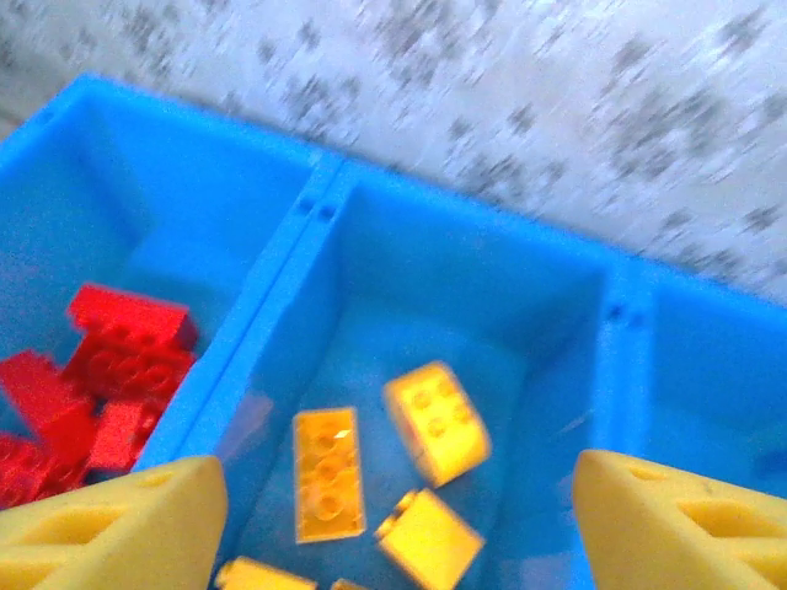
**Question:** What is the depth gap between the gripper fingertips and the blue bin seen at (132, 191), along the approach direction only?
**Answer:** 8.9 inches.

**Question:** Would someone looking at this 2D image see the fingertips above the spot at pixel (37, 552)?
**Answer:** Yes.

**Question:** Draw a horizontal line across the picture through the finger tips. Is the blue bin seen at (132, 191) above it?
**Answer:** Yes.

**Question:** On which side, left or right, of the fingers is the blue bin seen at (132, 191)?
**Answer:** Left.

